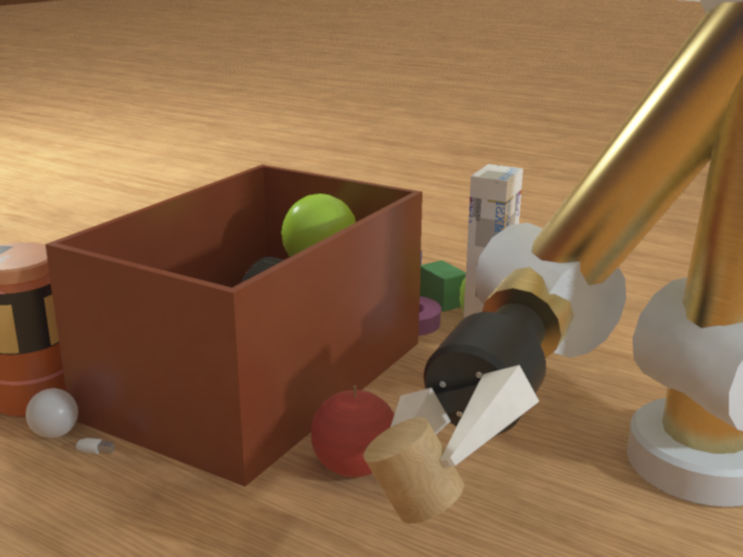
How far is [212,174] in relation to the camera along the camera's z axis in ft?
5.119

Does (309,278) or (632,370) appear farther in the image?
(632,370)

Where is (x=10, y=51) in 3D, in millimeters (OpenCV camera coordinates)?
(-1197, -753, 2934)

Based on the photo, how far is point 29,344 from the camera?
777 mm

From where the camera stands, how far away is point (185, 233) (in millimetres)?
881

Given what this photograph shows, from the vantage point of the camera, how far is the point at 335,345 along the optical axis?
79.5cm

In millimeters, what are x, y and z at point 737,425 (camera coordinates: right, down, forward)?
(273, 110, 660)

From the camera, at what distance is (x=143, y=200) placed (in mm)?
1422

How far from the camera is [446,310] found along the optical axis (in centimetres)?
102.7

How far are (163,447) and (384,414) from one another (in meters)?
0.194

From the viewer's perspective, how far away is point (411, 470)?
56.2 centimetres

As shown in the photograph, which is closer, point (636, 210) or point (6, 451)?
point (636, 210)

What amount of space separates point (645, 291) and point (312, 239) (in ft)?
1.499

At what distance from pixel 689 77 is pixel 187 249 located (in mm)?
499

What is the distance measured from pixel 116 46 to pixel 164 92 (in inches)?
35.53

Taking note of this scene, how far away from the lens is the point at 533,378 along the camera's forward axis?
656 mm

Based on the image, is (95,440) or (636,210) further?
(95,440)
